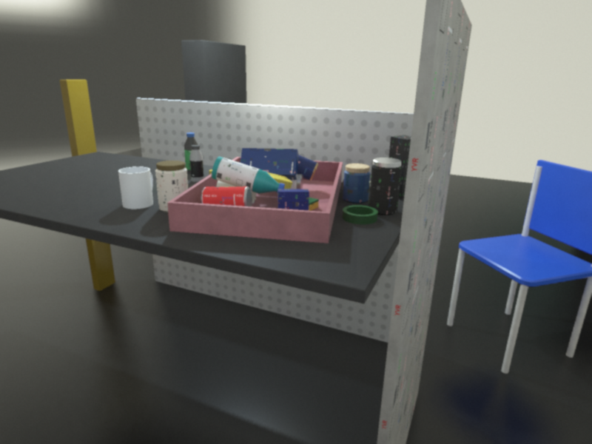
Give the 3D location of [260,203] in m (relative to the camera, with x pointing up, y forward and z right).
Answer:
(0.058, 1.280, -0.108)

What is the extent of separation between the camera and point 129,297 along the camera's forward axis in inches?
93.67

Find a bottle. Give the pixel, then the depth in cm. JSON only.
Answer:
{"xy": [196, 163], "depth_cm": 149.9}

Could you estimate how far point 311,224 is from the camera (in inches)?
38.92

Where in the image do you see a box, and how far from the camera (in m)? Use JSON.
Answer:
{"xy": [272, 160], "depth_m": 1.345}

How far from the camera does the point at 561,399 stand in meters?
1.691

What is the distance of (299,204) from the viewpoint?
3.793ft

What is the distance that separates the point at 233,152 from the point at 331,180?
0.702 metres

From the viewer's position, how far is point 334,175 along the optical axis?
60.68 inches

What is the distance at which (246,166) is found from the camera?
3.876 ft

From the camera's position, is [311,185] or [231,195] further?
[311,185]

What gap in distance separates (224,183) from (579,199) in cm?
158.3

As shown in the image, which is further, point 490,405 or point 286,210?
point 490,405

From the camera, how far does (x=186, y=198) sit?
43.86 inches

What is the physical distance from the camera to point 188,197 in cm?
112.8

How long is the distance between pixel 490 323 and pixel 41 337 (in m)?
2.263

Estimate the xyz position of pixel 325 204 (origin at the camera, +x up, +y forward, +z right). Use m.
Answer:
(0.053, 1.278, 0.092)

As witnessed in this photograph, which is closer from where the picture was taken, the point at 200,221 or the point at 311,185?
the point at 200,221

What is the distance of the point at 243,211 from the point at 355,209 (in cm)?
35.7
